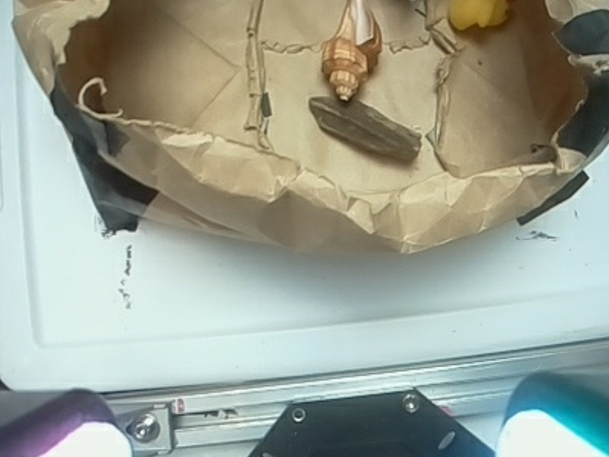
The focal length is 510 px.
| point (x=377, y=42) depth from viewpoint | 281 millimeters |
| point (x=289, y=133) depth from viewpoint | 293 millimeters |
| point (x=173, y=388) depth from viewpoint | 280 millimeters |
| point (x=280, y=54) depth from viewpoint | 297 millimeters |
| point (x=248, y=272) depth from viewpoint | 285 millimeters |
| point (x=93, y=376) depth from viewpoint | 280 millimeters |
